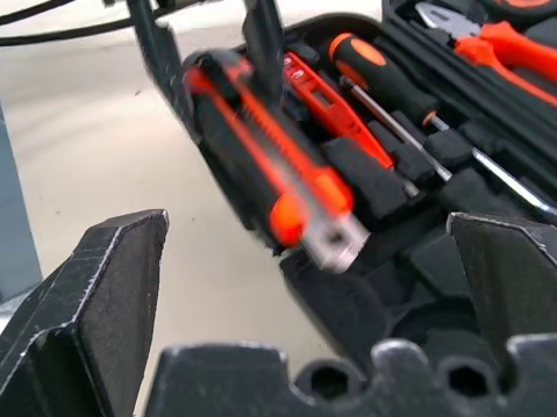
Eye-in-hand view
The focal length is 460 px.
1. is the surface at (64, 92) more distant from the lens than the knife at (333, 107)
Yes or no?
yes
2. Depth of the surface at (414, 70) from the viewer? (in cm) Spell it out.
twenty-seven centimetres
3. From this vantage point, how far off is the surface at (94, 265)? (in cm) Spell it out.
seven centimetres
